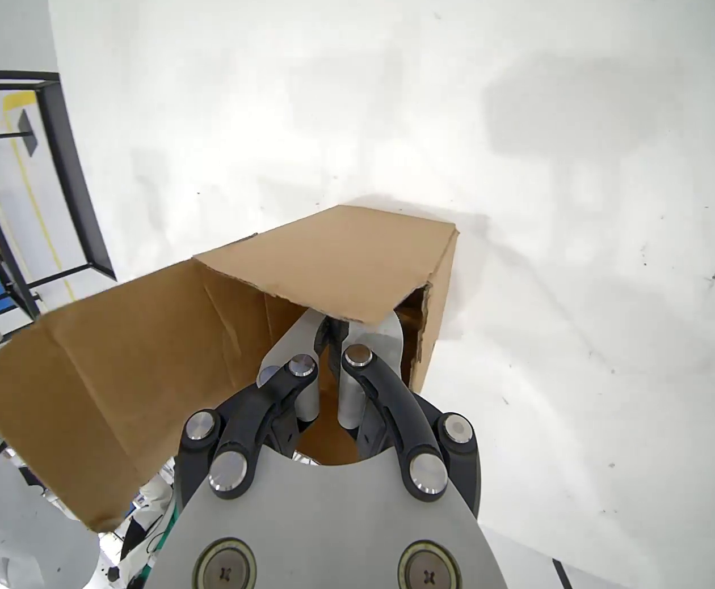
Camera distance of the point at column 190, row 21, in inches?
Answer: 6.7 inches
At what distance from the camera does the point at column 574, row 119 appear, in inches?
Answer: 4.7 inches
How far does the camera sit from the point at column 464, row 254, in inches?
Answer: 6.6 inches
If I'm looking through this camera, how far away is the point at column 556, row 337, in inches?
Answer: 6.5 inches
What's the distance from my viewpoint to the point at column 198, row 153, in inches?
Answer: 8.6 inches
